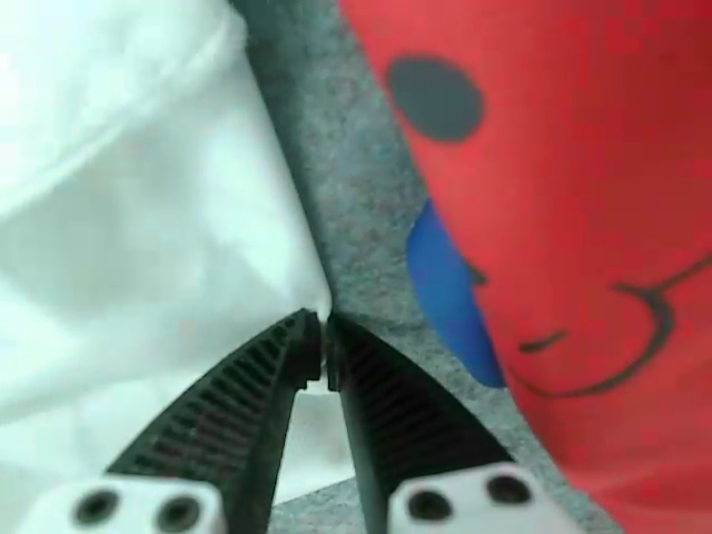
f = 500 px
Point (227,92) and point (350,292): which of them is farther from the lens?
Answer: point (350,292)
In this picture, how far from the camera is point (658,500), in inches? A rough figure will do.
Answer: 3
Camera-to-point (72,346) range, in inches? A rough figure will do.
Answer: 5
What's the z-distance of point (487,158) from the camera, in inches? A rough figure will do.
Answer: 2
